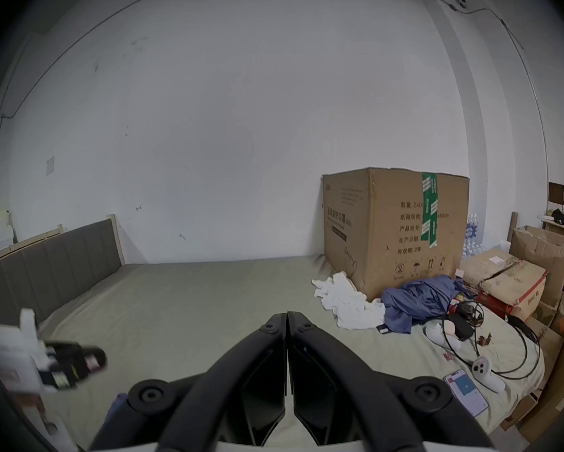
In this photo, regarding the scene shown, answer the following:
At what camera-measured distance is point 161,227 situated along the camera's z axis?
1.18 meters

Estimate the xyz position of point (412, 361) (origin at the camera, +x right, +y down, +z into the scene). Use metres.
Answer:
(0.345, 0.360, 0.355)

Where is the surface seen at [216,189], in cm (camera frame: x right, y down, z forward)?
(-40.2, -22.3, 114.9)

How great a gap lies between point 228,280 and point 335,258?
564 millimetres

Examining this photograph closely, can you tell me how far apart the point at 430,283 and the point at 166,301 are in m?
1.08

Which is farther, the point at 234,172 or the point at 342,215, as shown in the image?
the point at 234,172

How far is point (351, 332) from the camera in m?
0.52

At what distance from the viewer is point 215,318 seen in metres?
0.64

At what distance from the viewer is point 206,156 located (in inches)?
43.50

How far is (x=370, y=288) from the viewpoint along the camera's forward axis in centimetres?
63.9

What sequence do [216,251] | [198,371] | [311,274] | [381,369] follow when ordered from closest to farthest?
[381,369] < [198,371] < [311,274] < [216,251]

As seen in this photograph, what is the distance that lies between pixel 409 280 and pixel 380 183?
40.1 centimetres

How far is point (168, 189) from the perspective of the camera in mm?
1132

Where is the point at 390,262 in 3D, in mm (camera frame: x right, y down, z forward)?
(387, 130, 618)

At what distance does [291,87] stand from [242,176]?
652mm

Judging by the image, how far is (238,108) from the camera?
3.441 ft

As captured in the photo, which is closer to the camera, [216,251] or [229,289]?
[229,289]

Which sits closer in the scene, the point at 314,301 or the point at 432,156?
the point at 314,301

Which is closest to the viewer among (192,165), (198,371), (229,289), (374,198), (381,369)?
(381,369)

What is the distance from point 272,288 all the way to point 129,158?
1.31 m

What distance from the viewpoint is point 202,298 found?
77.3cm

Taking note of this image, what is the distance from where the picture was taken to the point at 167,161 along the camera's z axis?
43.14 inches

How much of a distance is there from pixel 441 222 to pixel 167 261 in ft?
5.24
